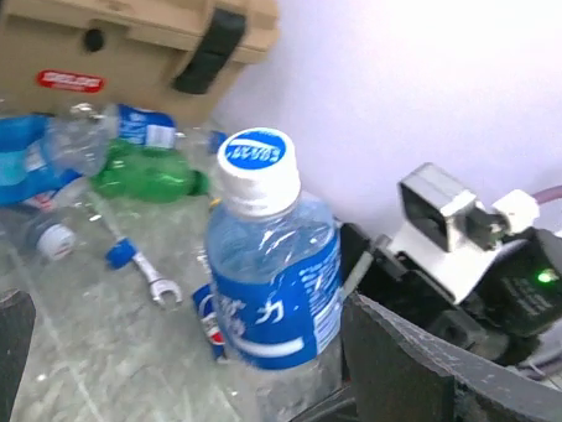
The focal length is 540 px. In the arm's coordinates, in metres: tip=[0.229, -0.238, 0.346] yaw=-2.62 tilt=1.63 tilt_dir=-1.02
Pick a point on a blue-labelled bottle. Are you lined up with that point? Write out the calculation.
Blue-labelled bottle: at (268, 298)
Spot straight below the gripper: below the image
Offset right in the image ≈ 0.056 m
Offset up in the image ≈ 0.047 m
Image right, in the arm's axes = (cos(yaw), sin(yaw)) = (cos(-2.62), sin(-2.62)) = (-0.867, -0.498)
Image up, in the arm's axes = (-sin(yaw), cos(yaw)) = (0.498, -0.867)
Move = offset right · image right + offset up · image up = 0.056 · (-0.867, -0.498) + 0.047 · (0.498, -0.867) = (-0.025, -0.069) m
New position = tip + move = (0.229, -0.238) + (-0.025, -0.069) = (0.204, -0.307) m
Length of the move = √((-0.025)² + (-0.069)²) = 0.073 m
Lined up (within 0.02 m)? 0.073 ≥ 0.02, so no
